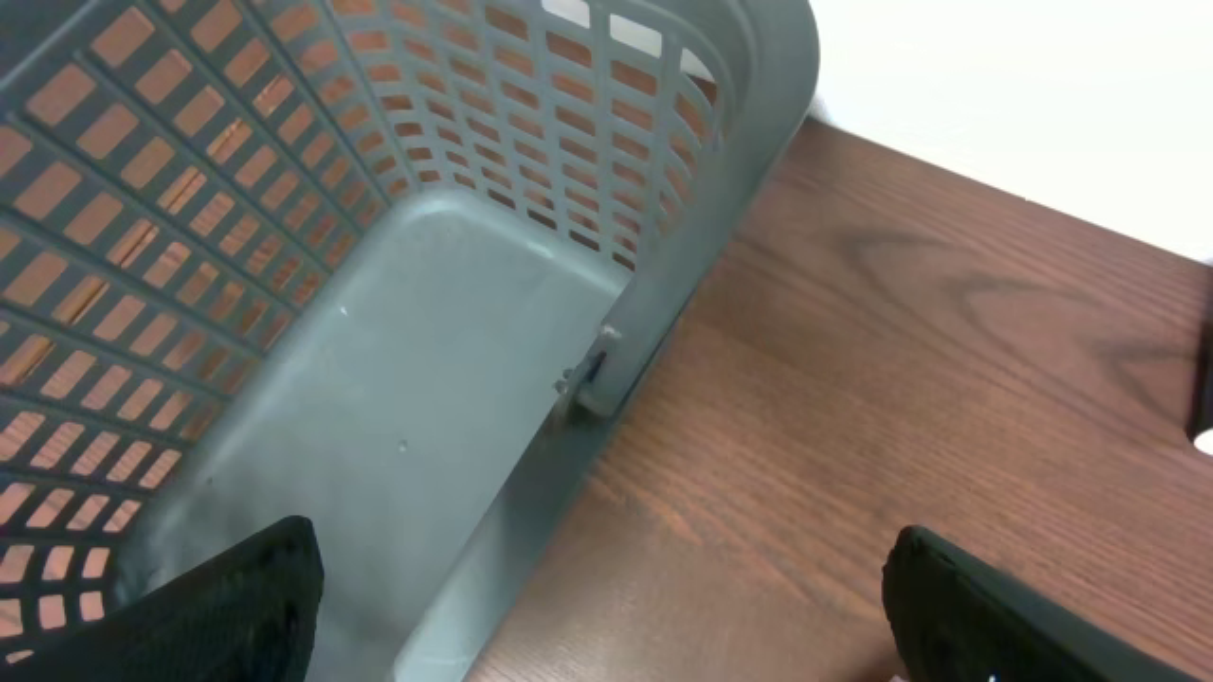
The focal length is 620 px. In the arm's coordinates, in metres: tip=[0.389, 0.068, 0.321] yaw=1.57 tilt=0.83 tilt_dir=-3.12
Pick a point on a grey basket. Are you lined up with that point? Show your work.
Grey basket: at (436, 182)
Where the gripper would land if lowered straight down: (622, 575)
Error right in the image ~ -0.137 m
Error up in the image ~ 0.271 m
Image right, in the arm's axes = (cos(yaw), sin(yaw)) = (cos(1.57), sin(1.57)) = (0.001, 1.000)
Image up, in the arm's axes = (-sin(yaw), cos(yaw)) = (-1.000, 0.001)
Move = error right * image right + error up * image up = -0.137 * (0.001, 1.000) + 0.271 * (-1.000, 0.001) = (-0.271, -0.137) m
Goal = tip + move = (0.389, 0.068) + (-0.271, -0.137) = (0.118, -0.069) m
Length of the move = sqrt((-0.271)**2 + (-0.137)**2) = 0.304 m
Lined up (within 0.02 m)? 0.304 >= 0.02, so no
